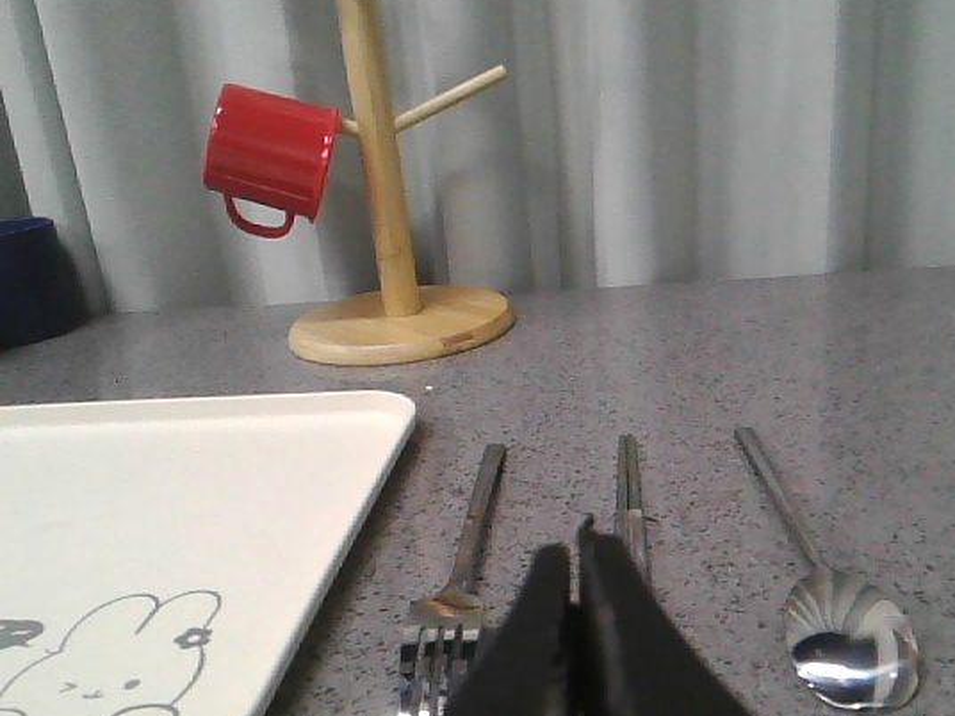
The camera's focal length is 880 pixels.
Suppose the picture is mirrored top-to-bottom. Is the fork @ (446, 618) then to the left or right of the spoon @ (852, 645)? left
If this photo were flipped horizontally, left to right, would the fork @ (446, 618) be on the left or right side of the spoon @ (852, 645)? right
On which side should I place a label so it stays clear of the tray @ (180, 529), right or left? right
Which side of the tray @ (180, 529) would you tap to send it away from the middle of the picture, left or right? right
